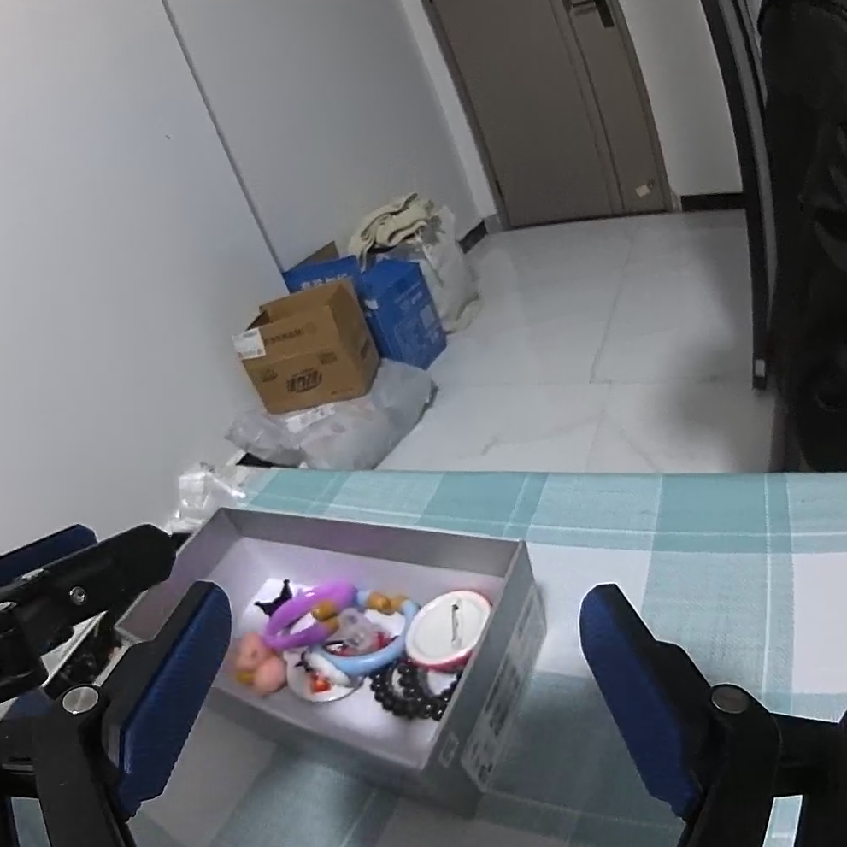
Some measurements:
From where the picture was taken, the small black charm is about 0.301 meters away.
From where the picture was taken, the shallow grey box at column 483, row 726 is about 0.164 meters away.
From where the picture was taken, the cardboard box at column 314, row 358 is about 1.109 meters away.
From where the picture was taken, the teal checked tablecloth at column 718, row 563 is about 0.214 meters away.
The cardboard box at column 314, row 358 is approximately 0.294 meters in width.
